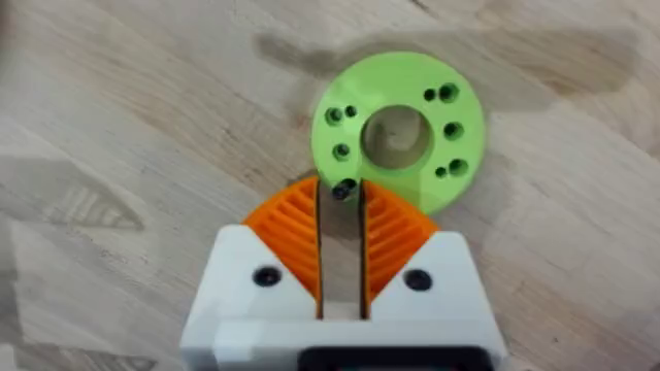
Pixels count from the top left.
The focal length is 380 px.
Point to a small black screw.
(343, 190)
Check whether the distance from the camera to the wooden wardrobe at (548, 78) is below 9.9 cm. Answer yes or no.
can't see any wooden wardrobe
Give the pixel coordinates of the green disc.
(401, 130)
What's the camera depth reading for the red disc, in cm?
not found
